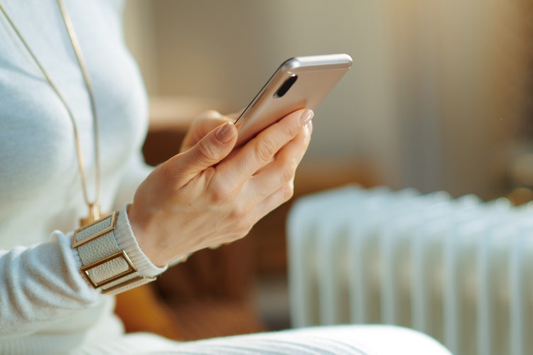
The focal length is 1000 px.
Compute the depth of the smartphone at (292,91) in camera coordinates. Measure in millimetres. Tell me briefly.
Depth: 807 millimeters.
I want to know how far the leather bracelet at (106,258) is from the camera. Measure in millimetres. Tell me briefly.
I'd say 808 millimeters.
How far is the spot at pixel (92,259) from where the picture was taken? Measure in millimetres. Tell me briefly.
Approximately 811 millimeters.
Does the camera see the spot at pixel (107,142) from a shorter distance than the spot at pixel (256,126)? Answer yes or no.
no
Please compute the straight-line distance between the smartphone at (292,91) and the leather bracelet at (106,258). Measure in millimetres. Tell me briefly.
roughly 201 millimeters
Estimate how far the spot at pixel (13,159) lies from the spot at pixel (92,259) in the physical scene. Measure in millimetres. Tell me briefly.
Straight line: 127 millimeters.
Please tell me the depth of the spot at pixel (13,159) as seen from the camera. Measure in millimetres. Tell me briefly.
About 869 millimeters from the camera.
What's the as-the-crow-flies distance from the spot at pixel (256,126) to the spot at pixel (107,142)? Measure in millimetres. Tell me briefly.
It's about 214 millimeters.
